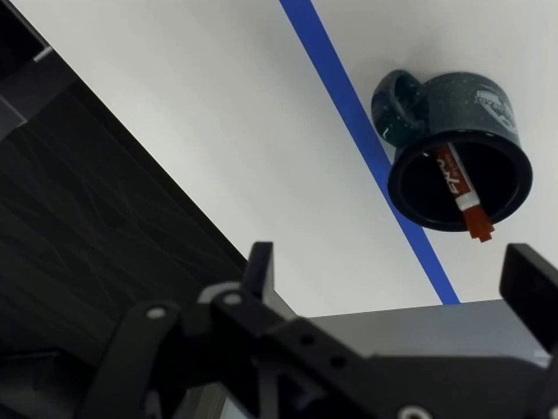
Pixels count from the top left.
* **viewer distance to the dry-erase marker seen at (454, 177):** 329 mm
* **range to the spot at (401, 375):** 86 mm
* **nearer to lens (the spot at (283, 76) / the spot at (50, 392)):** The spot at (283, 76)
